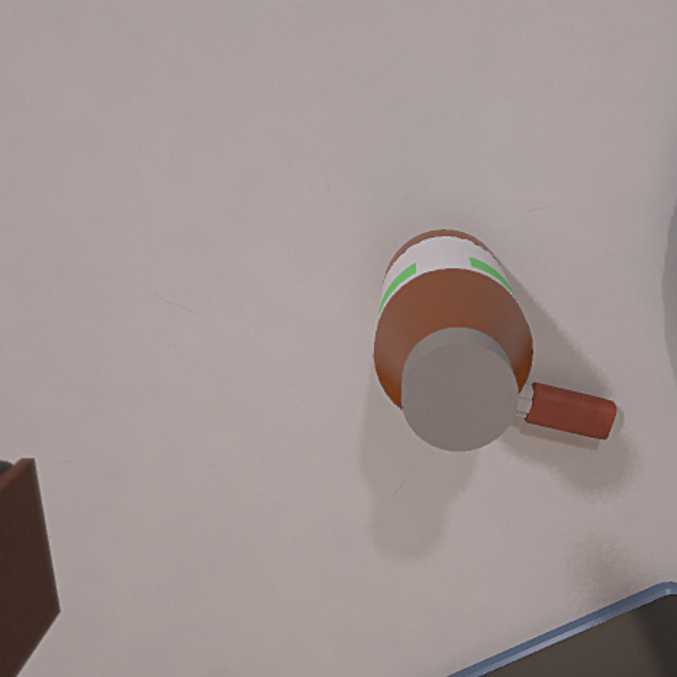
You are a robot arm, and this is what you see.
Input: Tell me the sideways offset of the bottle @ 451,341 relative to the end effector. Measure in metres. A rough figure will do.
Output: 0.01 m right to line up with the bottle @ 451,341.
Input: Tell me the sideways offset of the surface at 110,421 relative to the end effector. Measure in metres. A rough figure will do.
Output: 0.13 m left to line up with the surface at 110,421.
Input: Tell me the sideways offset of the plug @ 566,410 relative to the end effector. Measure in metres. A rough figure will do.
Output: 0.06 m right to line up with the plug @ 566,410.
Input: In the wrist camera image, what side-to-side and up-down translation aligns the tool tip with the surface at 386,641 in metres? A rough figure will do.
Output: The move is 0.01 m left and 0.19 m down.
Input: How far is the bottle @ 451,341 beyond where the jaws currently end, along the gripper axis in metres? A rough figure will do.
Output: It's 0.11 m.
